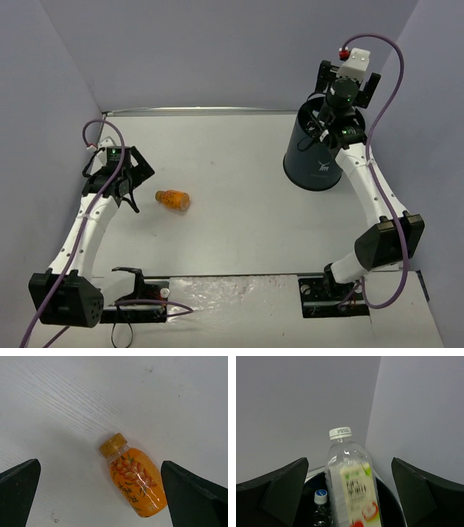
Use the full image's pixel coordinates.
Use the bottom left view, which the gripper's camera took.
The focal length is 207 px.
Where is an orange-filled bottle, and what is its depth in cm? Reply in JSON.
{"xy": [137, 482], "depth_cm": 26.5}
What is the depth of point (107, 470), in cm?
32.2
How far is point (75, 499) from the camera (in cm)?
31.3
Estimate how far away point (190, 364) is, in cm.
33.9
